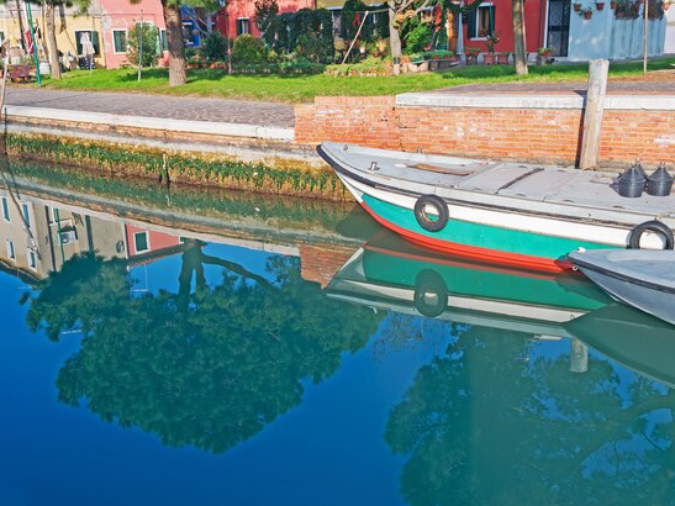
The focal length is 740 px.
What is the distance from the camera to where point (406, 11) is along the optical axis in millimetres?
23097

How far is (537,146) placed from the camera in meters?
11.3

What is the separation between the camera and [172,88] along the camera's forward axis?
2069 cm

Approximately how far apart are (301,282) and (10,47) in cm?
2508

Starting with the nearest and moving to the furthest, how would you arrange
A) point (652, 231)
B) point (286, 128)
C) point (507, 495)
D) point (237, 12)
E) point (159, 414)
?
1. point (507, 495)
2. point (159, 414)
3. point (652, 231)
4. point (286, 128)
5. point (237, 12)

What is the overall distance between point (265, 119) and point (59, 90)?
37.8 feet

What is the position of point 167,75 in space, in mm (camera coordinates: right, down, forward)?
(-5534, -5755, 24166)

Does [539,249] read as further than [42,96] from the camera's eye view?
No

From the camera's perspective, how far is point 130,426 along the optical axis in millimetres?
6933

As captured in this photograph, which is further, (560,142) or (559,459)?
(560,142)

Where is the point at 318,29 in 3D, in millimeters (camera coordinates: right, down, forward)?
(-677, -8199, 27183)

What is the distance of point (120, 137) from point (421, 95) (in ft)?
23.1

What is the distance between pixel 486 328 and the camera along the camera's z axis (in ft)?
28.8

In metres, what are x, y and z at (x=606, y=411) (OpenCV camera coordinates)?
(2.54, 1.50, 6.98)

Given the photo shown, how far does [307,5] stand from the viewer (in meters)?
29.0

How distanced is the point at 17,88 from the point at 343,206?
56.7 feet

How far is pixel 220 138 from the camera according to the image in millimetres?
14289

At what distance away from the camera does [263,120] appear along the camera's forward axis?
15191mm

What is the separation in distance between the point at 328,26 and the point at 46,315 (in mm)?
19774

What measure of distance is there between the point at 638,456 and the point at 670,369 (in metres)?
1.65

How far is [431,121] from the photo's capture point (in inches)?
479

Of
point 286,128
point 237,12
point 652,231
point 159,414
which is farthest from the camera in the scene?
point 237,12
